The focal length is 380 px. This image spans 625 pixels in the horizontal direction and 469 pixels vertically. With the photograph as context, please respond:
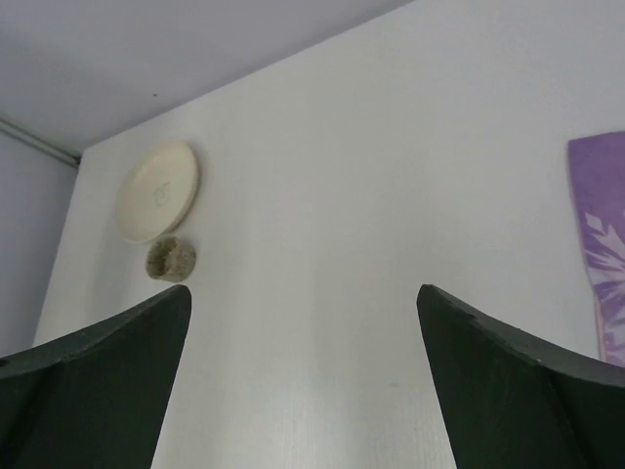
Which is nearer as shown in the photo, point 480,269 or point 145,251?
point 480,269

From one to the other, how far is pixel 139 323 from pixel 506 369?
0.304ft

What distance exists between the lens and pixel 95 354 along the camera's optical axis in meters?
0.08

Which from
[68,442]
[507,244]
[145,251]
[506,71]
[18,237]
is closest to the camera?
[68,442]

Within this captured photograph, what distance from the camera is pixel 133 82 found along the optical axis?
0.72 m

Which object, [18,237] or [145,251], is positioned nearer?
[145,251]

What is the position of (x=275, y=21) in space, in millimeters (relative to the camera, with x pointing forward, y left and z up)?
(599, 58, 342)

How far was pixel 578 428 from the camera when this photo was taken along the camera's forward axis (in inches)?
2.44

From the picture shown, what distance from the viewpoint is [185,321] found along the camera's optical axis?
0.14m

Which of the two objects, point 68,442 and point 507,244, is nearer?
point 68,442

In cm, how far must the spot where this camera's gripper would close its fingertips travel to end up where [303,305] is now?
32.5

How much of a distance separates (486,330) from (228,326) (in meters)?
0.46

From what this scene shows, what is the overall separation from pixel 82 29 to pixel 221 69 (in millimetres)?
223

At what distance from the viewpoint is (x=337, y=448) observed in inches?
15.39

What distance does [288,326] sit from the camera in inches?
18.41

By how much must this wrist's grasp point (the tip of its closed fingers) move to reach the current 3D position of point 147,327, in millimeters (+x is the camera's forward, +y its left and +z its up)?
(-39, 44, -6)

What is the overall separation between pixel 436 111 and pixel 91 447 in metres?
0.48

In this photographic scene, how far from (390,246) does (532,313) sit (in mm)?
157

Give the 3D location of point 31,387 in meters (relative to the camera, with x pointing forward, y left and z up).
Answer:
(0.064, 0.047, -0.025)

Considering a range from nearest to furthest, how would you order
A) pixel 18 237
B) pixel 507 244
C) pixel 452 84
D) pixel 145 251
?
1. pixel 507 244
2. pixel 452 84
3. pixel 145 251
4. pixel 18 237

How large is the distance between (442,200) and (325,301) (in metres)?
0.18

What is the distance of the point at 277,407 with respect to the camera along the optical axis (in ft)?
1.43

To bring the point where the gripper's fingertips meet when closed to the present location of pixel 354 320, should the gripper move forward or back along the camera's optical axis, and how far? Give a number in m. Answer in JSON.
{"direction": "forward", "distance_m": 0.279}

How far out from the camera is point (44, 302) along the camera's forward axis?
0.76 m

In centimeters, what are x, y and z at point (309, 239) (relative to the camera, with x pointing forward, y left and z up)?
(49.7, 0.4, -0.3)

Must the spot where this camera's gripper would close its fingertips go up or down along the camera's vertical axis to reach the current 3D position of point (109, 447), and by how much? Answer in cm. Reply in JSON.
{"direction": "down", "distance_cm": 2.9}

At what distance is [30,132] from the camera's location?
0.85 m
